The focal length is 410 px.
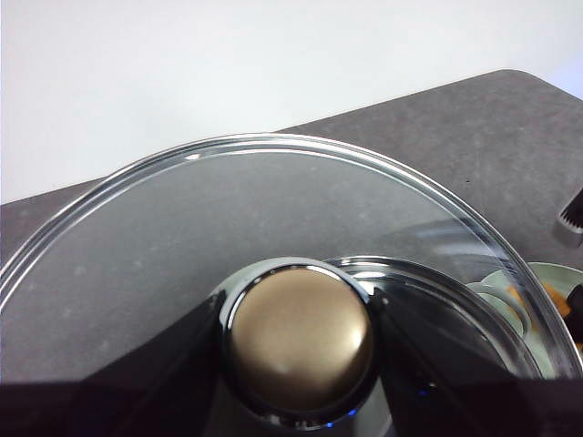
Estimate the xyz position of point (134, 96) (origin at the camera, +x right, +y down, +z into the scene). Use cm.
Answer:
(-26.6, -19.9, 67.5)

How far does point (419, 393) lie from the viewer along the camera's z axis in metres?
0.089

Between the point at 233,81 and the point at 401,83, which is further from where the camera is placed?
the point at 401,83

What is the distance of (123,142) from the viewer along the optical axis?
0.710 meters

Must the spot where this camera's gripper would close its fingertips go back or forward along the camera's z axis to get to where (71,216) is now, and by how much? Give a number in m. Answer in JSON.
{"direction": "forward", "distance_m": 0.035}

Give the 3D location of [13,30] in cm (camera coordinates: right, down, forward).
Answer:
(-38.9, -25.8, 56.1)

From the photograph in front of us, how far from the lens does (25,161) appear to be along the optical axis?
26.12 inches

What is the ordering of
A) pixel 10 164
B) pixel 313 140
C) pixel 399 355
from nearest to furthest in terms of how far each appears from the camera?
1. pixel 399 355
2. pixel 313 140
3. pixel 10 164

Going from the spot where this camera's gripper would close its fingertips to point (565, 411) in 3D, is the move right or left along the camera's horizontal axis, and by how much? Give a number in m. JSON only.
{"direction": "right", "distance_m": 0.034}

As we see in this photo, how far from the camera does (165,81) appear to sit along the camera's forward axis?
2.232 feet

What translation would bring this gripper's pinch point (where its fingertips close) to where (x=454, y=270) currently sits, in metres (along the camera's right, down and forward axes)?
(0.070, -0.004, 0.054)

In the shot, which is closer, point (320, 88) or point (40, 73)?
point (40, 73)

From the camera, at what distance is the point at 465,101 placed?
2.881ft

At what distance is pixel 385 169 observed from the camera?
0.627ft

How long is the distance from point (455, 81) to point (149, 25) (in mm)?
643

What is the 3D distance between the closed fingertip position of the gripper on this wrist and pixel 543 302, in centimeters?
10.1

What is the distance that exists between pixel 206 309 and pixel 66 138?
0.674 m

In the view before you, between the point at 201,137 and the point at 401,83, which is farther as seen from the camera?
the point at 401,83

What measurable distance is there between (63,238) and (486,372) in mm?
158

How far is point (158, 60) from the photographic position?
2.159 feet

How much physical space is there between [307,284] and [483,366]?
0.153ft

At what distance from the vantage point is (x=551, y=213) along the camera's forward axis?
0.620 m

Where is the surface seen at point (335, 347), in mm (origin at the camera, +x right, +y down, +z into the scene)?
(9, 33, 105)

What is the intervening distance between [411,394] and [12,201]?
2.602 ft

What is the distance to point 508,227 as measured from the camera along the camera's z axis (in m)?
0.604

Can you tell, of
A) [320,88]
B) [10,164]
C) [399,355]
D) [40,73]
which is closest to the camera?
[399,355]
